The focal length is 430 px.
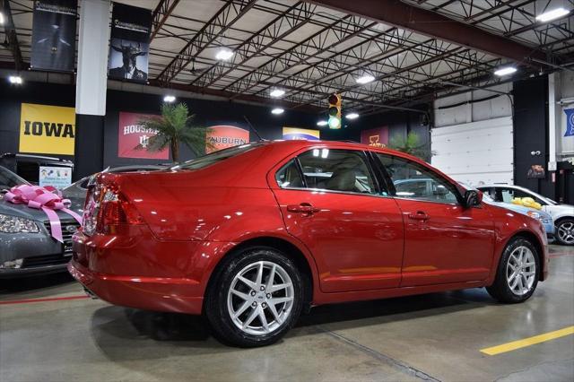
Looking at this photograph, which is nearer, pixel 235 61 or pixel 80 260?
pixel 80 260

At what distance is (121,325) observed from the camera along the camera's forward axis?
10.0 ft

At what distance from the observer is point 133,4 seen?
1348 centimetres

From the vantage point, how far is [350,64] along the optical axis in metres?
19.2

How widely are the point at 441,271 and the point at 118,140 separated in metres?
20.7

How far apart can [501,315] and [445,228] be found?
3.20 ft

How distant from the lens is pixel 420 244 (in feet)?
10.7

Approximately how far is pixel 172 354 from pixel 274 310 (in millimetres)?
660

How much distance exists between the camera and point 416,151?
2155 centimetres

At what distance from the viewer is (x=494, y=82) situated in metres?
19.8

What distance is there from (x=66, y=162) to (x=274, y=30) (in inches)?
341

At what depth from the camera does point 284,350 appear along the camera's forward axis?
2.65m

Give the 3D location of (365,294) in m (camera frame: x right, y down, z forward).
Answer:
(0.56, 0.75, 3.06)

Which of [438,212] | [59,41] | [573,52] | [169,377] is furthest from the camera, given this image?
[573,52]

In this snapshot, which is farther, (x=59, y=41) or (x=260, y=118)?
(x=260, y=118)

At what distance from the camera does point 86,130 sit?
10.1 m

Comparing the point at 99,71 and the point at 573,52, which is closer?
the point at 99,71

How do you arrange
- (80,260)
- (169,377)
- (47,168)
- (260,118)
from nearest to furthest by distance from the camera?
1. (169,377)
2. (80,260)
3. (47,168)
4. (260,118)

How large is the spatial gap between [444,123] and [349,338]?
2237 cm

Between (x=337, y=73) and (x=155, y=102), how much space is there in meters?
9.70

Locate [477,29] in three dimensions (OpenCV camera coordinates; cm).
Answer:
(642, -545, 1433)

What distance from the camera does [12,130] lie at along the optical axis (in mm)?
19562

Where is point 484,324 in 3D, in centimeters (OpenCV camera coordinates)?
(156, 105, 335)
